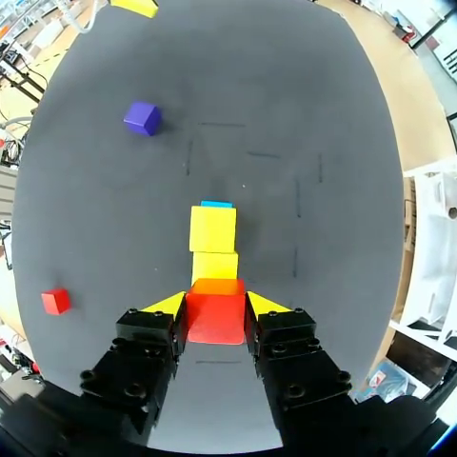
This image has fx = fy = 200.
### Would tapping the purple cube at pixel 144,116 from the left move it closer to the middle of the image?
yes

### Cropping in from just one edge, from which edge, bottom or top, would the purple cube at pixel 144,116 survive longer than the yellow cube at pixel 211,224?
bottom

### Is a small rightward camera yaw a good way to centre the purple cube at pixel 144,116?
no

